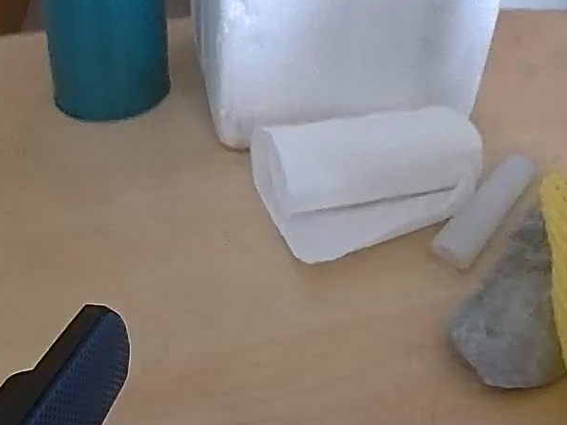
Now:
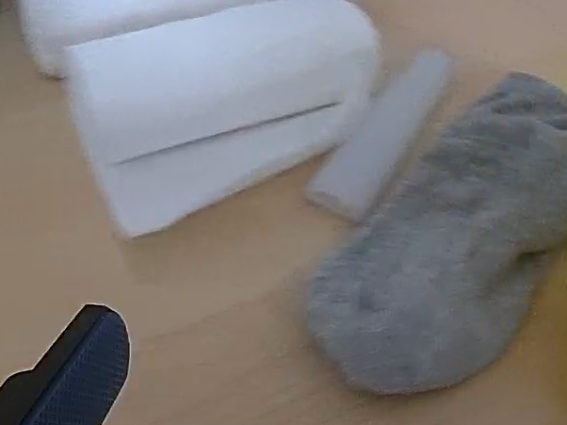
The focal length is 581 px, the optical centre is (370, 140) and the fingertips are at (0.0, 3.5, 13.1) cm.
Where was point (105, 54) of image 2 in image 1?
[288, 137]
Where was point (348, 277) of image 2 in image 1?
[477, 315]
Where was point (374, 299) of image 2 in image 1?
[495, 328]
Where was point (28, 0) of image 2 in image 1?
[226, 88]
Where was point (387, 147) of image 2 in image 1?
[485, 221]
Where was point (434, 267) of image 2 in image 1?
[531, 306]
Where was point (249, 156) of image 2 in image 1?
[390, 219]
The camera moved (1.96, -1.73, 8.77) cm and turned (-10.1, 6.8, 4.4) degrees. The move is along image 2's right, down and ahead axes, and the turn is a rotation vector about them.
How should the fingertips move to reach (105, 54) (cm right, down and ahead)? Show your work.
In image 1: (288, 137)
Lens distortion: too large to triangulate
Depth ≈ 19.0 cm
Right of the camera ≈ -9.4 cm
Down from the camera ≈ -3.1 cm
Offset = (right, down, depth) - fingertips = (-9.4, -3.1, 19.0) - (0.0, 3.5, 13.1) = (-9.4, -6.6, 5.9) cm
If I closed now, would that point be between the fingertips? no
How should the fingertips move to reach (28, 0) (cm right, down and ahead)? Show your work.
In image 1: (226, 88)
Lens distortion: too large to triangulate
Depth ≈ 20.2 cm
Right of the camera ≈ -13.9 cm
Down from the camera ≈ -5.7 cm
Offset = (right, down, depth) - fingertips = (-13.9, -5.7, 20.2) - (0.0, 3.5, 13.1) = (-13.9, -9.2, 7.1) cm
If I closed now, would that point be between the fingertips? no
